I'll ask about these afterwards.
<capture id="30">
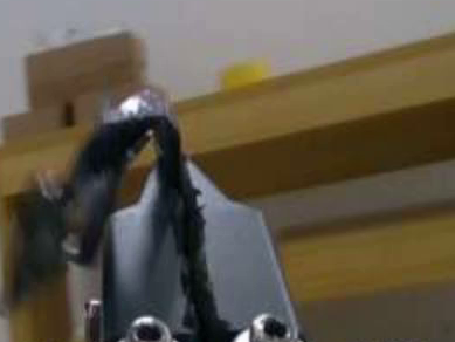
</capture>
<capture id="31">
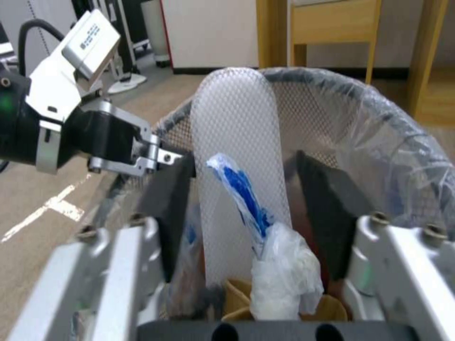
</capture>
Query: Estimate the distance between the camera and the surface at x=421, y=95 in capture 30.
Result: About 1.37 m
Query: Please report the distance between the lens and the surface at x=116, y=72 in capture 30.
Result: About 1.29 m
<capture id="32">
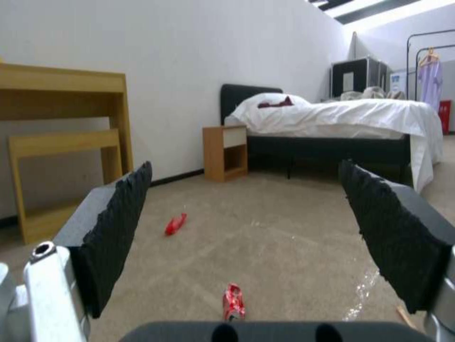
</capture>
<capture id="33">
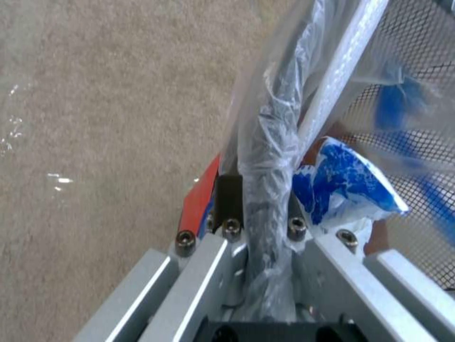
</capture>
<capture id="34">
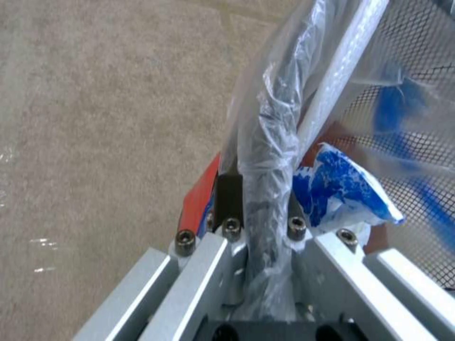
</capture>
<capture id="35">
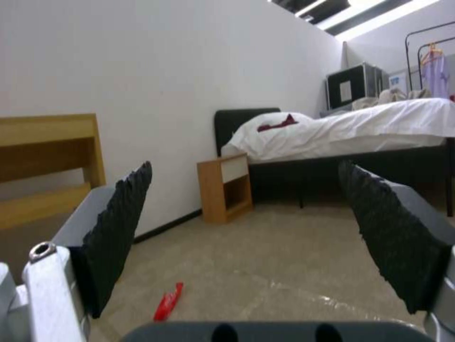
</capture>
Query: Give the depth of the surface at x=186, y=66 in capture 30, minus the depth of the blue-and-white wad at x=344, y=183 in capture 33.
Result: 1.71 m
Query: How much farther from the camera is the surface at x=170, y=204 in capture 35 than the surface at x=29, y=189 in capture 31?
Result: 1.17 m
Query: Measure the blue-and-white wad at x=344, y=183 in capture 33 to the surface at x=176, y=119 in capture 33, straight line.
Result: About 0.40 m
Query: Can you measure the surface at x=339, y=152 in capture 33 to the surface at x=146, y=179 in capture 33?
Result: About 0.36 m
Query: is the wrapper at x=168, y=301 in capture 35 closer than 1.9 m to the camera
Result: Yes
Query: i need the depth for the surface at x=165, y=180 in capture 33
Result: About 0.43 m
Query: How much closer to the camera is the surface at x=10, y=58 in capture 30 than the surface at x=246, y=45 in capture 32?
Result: 1.39 m
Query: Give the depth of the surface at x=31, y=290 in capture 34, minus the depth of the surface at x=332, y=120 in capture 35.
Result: -1.44 m
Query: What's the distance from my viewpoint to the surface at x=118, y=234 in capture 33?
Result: About 0.37 m
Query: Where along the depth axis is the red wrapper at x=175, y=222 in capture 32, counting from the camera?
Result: About 1.44 m
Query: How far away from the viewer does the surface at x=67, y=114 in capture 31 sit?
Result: About 0.18 m
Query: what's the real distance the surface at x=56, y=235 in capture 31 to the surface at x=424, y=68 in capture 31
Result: About 1.47 m
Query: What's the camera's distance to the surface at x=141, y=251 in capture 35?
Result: About 1.83 m
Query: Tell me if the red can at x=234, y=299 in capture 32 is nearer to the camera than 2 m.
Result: Yes
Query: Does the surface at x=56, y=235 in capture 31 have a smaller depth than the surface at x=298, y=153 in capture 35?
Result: Yes
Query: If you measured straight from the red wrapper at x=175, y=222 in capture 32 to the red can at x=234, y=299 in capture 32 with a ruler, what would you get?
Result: About 0.74 m
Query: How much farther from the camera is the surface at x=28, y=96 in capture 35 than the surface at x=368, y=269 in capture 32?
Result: 0.56 m
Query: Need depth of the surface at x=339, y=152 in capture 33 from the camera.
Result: About 0.13 m
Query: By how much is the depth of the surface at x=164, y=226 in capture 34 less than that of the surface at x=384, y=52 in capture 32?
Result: 4.83 m
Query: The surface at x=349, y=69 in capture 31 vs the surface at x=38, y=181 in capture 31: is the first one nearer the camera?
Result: No
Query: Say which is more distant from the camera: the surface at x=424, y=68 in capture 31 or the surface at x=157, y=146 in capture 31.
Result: The surface at x=424, y=68 in capture 31
